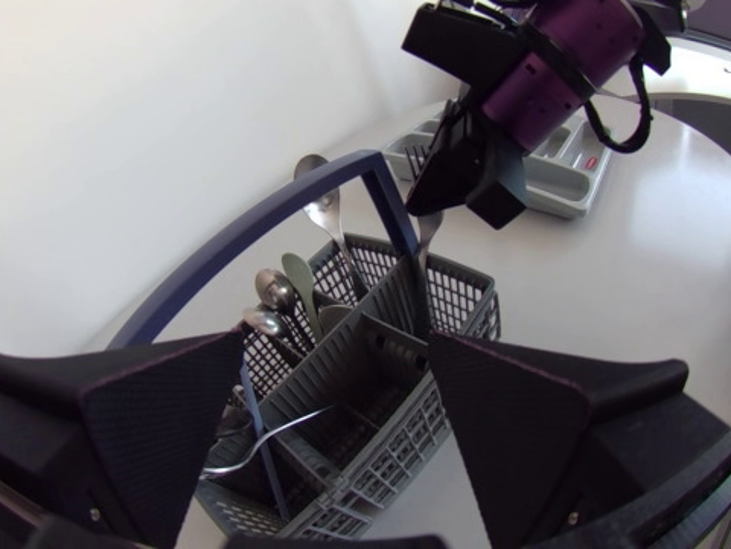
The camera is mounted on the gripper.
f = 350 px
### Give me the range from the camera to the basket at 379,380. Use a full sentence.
From the viewpoint of this photo, the basket at 379,380 is 0.273 meters away.

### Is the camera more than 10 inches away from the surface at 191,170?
Yes.

